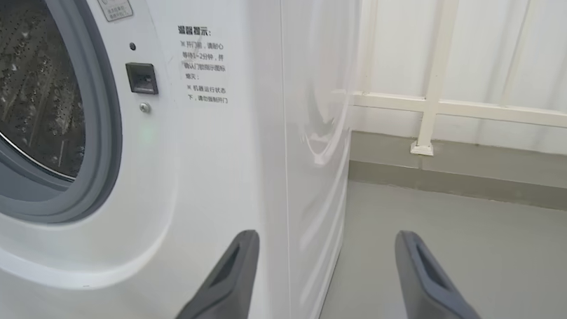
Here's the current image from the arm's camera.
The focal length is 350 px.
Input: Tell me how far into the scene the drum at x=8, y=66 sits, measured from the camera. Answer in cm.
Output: Roughly 55.1 centimeters
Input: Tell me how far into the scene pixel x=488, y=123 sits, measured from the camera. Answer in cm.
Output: Roughly 108.0 centimeters
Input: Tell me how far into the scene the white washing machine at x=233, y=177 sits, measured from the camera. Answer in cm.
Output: Roughly 25.2 centimeters
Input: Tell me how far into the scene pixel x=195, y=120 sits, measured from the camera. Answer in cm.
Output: Roughly 24.0 centimeters
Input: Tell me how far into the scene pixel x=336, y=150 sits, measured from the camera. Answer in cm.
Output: Roughly 51.4 centimeters
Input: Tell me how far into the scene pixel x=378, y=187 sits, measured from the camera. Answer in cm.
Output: Roughly 102.0 centimeters
